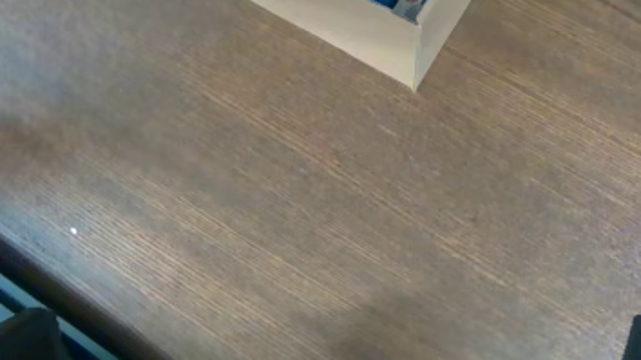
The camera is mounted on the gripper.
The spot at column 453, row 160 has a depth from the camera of 0.348 metres.
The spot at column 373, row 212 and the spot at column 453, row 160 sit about 0.057 metres from each other.
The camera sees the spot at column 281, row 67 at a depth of 0.372 metres.
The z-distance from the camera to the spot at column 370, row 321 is 0.342 metres.
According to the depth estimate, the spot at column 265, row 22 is 0.378 metres from the camera.
